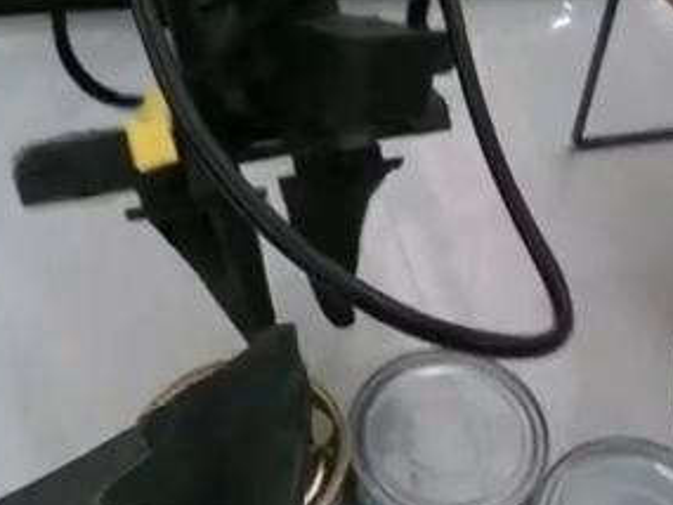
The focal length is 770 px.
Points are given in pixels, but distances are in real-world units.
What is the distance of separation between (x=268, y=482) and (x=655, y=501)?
25.9cm

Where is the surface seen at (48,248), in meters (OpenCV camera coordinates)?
(-0.160, -0.002, 0.449)

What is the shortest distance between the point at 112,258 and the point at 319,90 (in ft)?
0.735

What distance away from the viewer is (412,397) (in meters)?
0.336

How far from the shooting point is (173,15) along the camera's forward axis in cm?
28.9

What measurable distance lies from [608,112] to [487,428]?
312mm

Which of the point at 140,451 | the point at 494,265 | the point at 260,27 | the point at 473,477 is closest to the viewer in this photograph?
the point at 140,451

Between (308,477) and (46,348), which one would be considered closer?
(308,477)

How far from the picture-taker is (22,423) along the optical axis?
371mm

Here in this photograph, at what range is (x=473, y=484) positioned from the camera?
1.006 feet

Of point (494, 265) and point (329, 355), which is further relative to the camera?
point (494, 265)

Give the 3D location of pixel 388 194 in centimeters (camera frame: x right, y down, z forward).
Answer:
(3.4, -3.6, 47.8)

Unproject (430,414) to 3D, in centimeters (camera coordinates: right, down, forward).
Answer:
(4.2, 7.0, 33.0)

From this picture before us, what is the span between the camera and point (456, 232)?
1.488 feet

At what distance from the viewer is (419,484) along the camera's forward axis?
12.12 inches

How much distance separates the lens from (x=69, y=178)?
25.9 cm

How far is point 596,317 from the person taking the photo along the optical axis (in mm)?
406

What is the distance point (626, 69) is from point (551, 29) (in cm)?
7.9

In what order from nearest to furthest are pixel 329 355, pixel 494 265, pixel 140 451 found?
pixel 140 451, pixel 329 355, pixel 494 265

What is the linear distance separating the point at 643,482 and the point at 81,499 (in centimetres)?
29.0

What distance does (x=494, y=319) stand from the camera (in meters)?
0.406

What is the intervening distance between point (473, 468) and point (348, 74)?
0.168m

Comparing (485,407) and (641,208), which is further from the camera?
(641,208)
